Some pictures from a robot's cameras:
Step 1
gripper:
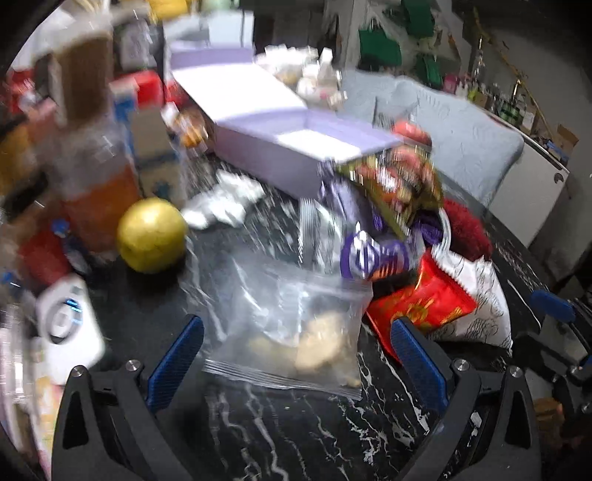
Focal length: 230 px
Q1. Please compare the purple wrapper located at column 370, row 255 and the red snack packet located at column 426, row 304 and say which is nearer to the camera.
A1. The red snack packet

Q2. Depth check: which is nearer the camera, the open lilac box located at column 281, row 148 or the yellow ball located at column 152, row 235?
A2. The yellow ball

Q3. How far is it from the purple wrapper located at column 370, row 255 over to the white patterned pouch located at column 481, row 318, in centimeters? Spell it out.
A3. Ten centimetres

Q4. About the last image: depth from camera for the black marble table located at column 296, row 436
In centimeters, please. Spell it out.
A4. Nine centimetres

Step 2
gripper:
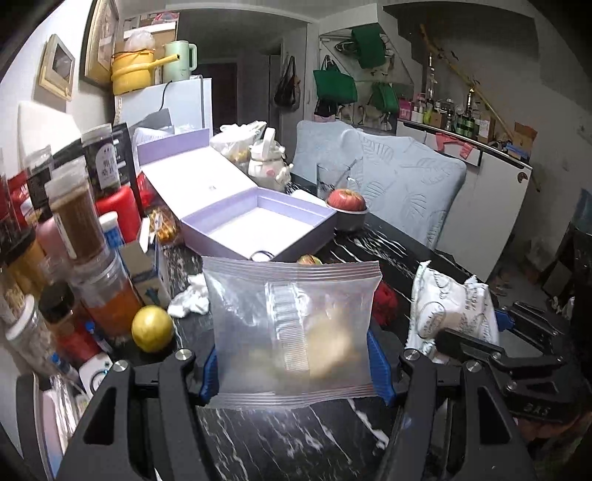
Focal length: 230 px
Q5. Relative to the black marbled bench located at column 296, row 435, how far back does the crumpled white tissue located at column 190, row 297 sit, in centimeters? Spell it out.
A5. Thirteen centimetres

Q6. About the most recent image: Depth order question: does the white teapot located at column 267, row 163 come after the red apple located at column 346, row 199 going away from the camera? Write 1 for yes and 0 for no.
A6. 1

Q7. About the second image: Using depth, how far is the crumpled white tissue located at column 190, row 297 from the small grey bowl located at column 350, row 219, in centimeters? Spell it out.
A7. Thirty-three centimetres

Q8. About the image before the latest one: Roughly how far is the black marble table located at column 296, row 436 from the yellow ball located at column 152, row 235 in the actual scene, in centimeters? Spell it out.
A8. Sixteen centimetres

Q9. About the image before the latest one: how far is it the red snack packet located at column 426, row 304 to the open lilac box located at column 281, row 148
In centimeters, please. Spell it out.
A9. Twenty centimetres

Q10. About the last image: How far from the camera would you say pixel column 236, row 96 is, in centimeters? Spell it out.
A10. Three hundred sixteen centimetres

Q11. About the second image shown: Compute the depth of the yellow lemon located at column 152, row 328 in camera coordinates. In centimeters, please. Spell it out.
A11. Twenty-one centimetres

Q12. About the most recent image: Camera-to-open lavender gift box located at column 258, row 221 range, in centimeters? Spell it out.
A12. Fifty centimetres

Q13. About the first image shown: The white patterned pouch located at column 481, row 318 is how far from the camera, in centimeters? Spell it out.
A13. Twelve centimetres

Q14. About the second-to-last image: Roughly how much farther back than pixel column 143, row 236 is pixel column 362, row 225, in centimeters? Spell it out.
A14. Three centimetres

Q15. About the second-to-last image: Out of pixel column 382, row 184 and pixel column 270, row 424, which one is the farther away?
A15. Pixel column 382, row 184

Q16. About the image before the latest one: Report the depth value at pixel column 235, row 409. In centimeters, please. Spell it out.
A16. Ten centimetres

